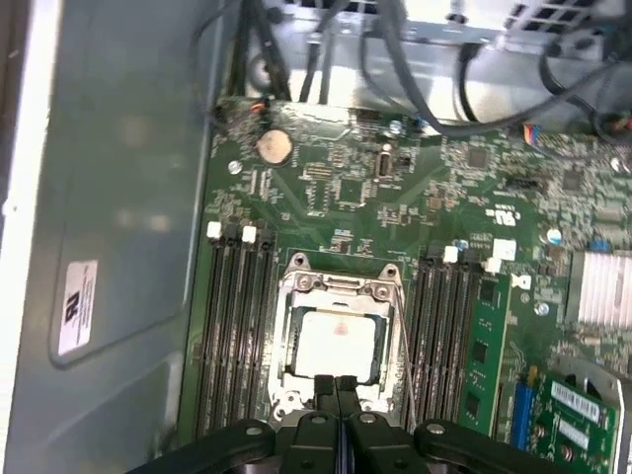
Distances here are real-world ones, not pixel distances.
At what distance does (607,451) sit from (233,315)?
0.194 metres

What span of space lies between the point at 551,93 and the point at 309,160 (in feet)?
0.482

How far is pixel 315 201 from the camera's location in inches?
9.40

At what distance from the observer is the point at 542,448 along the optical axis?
209 millimetres

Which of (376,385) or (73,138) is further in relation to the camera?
(376,385)

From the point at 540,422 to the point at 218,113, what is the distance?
253mm

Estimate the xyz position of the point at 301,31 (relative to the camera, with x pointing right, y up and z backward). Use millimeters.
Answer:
(-8, 139, -257)

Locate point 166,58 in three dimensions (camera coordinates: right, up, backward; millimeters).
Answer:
(-65, 81, -172)

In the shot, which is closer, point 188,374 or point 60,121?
point 60,121

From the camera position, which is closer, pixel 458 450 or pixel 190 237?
pixel 458 450

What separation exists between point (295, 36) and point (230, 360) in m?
0.213

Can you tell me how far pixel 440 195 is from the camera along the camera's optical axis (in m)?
0.236

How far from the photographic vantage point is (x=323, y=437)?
0.331 ft

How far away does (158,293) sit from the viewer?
7.71 inches

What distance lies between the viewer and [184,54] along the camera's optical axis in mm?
192

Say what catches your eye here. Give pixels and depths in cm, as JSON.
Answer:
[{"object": "heatsink", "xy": [602, 286], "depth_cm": 22.4}, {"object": "cpu cover", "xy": [341, 286], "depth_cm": 23.2}, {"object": "coin battery", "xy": [274, 147], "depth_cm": 23.4}]

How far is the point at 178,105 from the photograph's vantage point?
192mm

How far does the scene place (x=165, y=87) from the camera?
176 mm
